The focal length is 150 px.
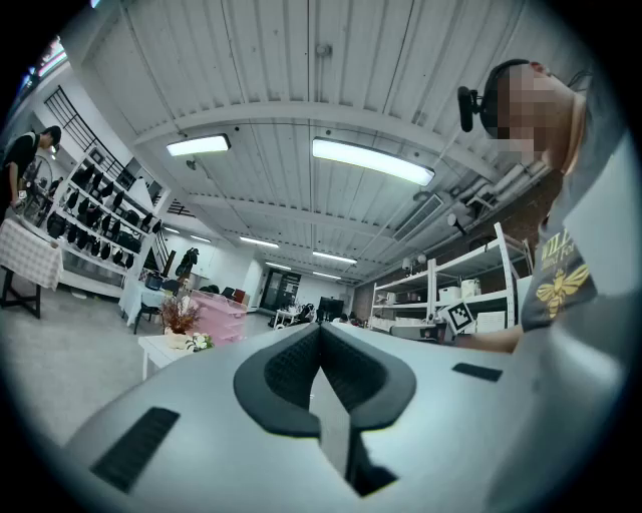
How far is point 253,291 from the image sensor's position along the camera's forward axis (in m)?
5.311

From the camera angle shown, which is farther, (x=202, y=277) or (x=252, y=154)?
(x=202, y=277)

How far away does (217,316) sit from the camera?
0.753 m

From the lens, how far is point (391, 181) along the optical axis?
5.913ft

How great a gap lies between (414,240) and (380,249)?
4.368ft

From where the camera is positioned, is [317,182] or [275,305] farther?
[275,305]

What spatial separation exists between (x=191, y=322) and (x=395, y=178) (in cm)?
239.1

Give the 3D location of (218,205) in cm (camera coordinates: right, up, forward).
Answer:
(-230.6, 106.6, 299.5)

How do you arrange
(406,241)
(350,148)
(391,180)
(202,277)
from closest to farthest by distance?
(350,148), (391,180), (406,241), (202,277)

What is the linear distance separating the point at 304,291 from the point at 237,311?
4.507 meters

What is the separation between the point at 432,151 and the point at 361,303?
15.702 feet

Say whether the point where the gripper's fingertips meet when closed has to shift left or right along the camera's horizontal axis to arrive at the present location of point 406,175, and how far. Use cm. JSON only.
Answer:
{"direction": "right", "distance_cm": 84.9}

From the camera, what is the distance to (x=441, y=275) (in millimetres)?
1668

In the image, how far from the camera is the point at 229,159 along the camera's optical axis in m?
1.956

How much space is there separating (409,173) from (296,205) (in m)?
2.079

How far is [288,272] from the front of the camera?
5.415 metres

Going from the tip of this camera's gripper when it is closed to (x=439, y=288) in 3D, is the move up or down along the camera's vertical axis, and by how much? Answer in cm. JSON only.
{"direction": "down", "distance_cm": 54.0}

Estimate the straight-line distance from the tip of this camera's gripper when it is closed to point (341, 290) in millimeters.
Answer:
5472

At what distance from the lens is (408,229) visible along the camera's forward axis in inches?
90.60

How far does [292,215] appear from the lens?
112.99 inches

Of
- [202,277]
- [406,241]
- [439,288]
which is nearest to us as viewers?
[439,288]

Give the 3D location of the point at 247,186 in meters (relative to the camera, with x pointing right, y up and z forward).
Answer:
(-1.350, 1.232, 2.546)

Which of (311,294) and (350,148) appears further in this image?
(311,294)

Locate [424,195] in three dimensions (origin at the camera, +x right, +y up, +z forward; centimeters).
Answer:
(116.3, 62.9, 142.0)

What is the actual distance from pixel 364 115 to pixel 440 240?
230.9 cm

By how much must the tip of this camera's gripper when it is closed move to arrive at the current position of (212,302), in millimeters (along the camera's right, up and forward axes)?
(-661, -250, 675)

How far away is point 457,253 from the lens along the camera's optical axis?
1910 mm
